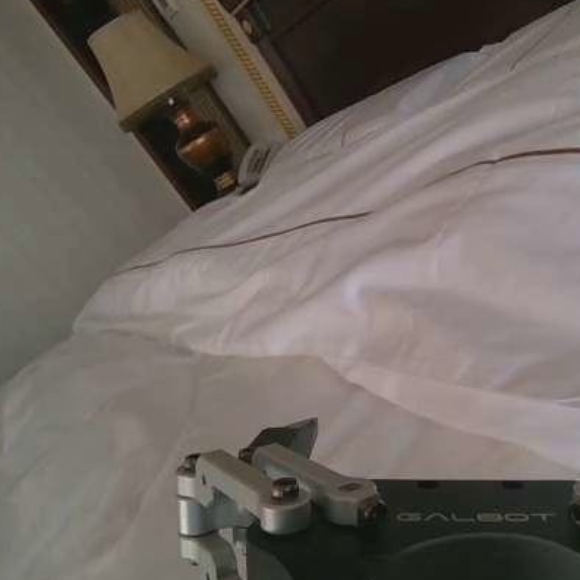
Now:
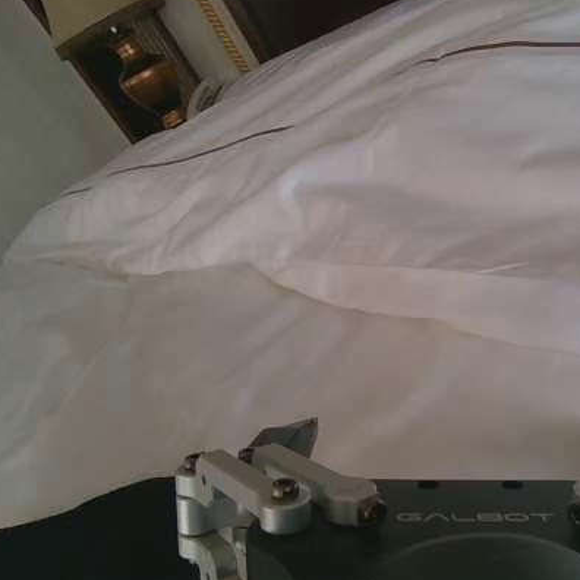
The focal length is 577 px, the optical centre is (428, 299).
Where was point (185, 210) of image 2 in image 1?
[249, 296]
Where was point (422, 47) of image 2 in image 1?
[476, 140]
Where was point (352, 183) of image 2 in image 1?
[417, 289]
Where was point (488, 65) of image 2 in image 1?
[548, 172]
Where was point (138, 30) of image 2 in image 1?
[193, 100]
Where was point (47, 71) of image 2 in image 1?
[110, 138]
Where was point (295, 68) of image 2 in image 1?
[348, 150]
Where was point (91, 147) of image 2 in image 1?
[149, 206]
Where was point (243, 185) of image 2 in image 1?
[308, 279]
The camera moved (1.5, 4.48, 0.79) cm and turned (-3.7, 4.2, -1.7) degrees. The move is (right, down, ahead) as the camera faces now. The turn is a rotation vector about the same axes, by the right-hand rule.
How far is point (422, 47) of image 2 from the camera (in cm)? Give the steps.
In image 1: (476, 140)
Lens distortion: small
Corrected for the turn = (476, 140) rotated by (3.7, -4.2, 1.7) degrees = (439, 101)
Shift in y = 101 - 47 = 54 px
Pixels from centre = 101 - 299 = -198 px
Depth = (focal length * move down - pixels from centre * move ahead) / shift = (577 * 4.48 - (-198) * 0.79) / 54 = (2584.96 - (-156.42)) / 54 = 2741.38 / 54 = 50.8 cm
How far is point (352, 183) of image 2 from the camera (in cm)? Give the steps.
In image 1: (417, 289)
Lens distortion: small
Corrected for the turn = (417, 289) rotated by (3.7, -4.2, 1.7) degrees = (375, 251)
Shift in y = 251 - 183 = 68 px
Pixels from centre = 251 - 299 = -48 px
Depth = (focal length * move down - pixels from centre * move ahead) / shift = (577 * 4.48 - (-48) * 0.79) / 68 = (2584.96 - (-37.92)) / 68 = 2622.88 / 68 = 38.6 cm
